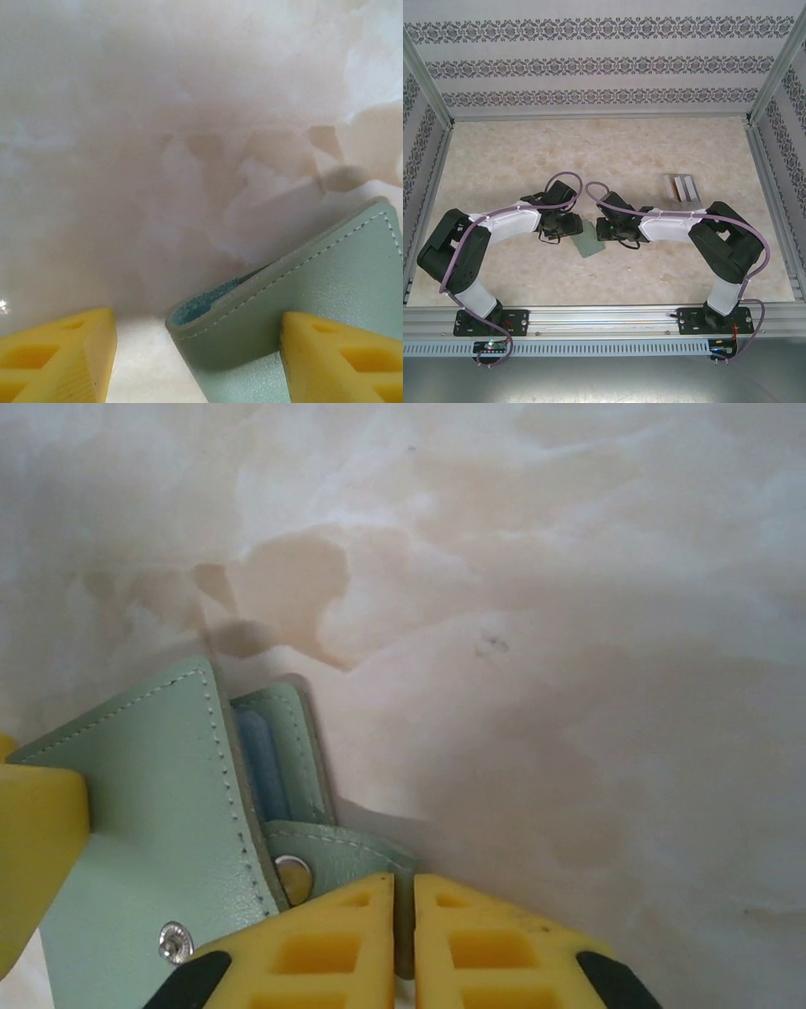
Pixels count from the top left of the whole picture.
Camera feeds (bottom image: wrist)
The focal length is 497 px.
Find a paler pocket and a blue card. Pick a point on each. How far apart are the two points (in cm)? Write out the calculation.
Paler pocket: pixel (297, 743), depth ≈ 10.3 cm
Blue card: pixel (257, 763), depth ≈ 10.3 cm
Gap across the image ≈ 0.9 cm
Depth gap = 10.3 - 10.3 = 0.0 cm
Total distance = √(gap across the image² + depth gap²) = √(0.9² + 0.0²) = 0.9 cm
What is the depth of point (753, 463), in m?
0.075
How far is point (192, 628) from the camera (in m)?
0.115
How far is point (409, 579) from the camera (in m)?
0.095
